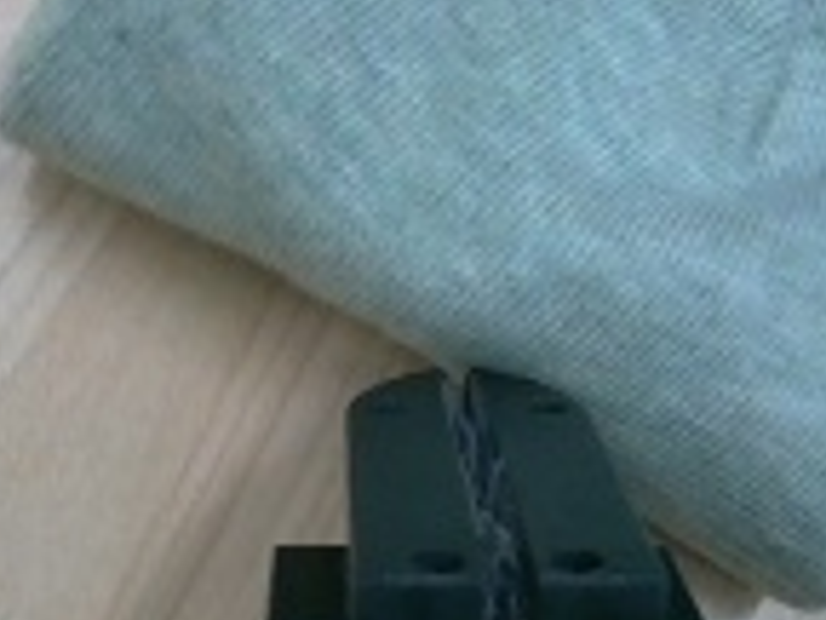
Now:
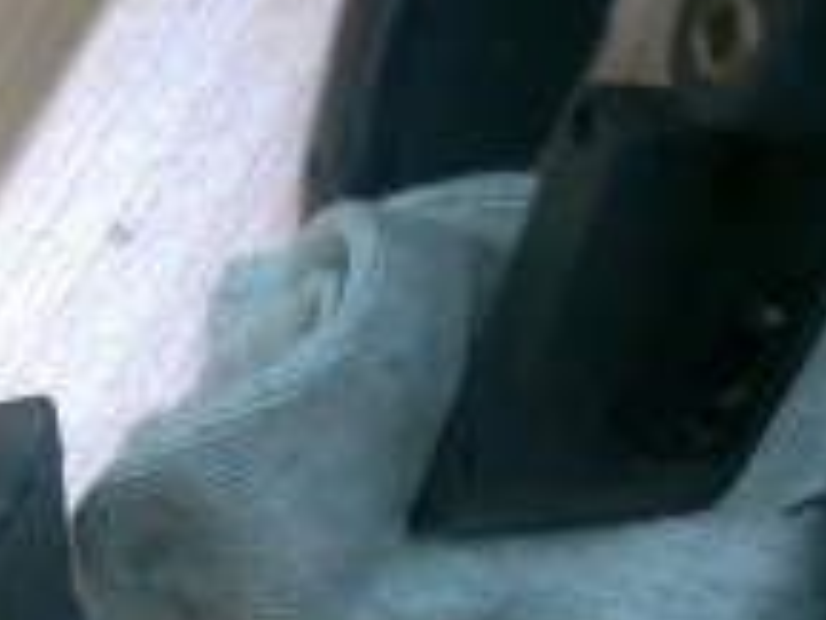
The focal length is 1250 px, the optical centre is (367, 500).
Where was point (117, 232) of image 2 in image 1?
out of view
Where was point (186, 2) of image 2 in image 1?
out of view
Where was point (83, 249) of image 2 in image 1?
out of view
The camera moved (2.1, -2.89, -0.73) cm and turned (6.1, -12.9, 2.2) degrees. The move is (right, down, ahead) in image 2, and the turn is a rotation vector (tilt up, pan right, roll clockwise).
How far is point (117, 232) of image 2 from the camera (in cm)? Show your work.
In image 1: out of view, so can't triangulate
Depth by eye ~ 13.6 cm
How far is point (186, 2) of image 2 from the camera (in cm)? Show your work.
In image 1: out of view, so can't triangulate
Depth by eye ~ 14.4 cm
